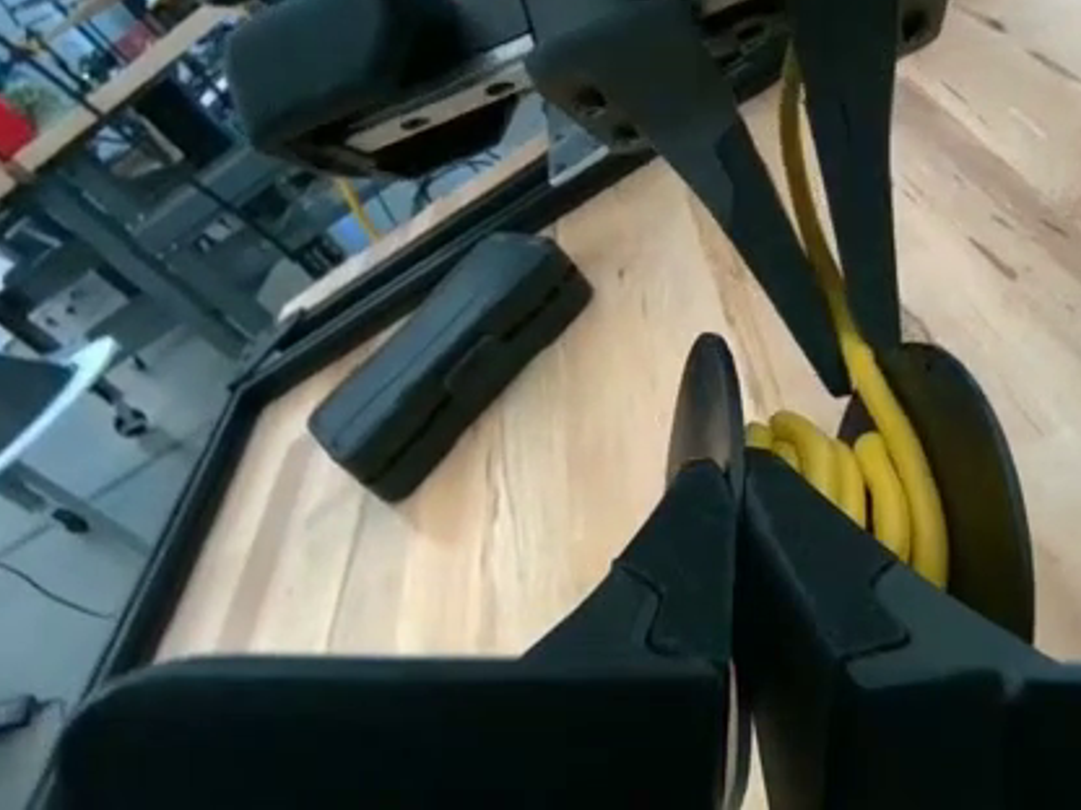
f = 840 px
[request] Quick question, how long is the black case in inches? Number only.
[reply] 6.0
